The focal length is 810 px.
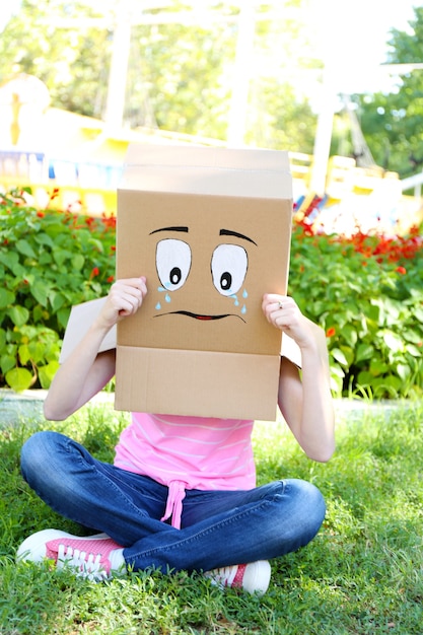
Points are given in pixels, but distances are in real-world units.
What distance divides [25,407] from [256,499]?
1.40m

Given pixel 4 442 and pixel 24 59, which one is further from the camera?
pixel 24 59

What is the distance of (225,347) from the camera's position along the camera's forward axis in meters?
1.76

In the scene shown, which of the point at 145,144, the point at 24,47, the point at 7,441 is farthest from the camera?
the point at 24,47

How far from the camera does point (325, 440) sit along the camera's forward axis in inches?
73.4

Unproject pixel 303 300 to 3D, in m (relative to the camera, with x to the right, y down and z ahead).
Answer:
(0.41, -0.08, 3.63)

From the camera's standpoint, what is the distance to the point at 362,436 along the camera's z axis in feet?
9.69

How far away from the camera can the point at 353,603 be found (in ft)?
5.96

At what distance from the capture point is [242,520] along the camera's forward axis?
1787mm

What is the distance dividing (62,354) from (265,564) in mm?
675

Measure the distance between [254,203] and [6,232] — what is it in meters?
1.76

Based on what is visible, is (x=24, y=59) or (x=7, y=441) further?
(x=24, y=59)

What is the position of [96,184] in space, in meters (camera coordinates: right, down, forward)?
(-1.23, -1.43, 8.68)

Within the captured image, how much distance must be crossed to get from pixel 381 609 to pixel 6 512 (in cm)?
98

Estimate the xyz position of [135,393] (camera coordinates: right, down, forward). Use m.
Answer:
(-0.17, 0.17, 1.78)

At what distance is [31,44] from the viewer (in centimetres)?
1677

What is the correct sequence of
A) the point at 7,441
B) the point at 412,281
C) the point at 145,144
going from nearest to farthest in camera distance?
the point at 145,144, the point at 7,441, the point at 412,281

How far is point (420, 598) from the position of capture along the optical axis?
1854 millimetres

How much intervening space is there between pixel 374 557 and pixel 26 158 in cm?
590

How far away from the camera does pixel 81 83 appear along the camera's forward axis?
21.0m

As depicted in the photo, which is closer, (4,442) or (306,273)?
(4,442)

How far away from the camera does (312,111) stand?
85.3ft

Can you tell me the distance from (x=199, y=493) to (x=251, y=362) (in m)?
0.38
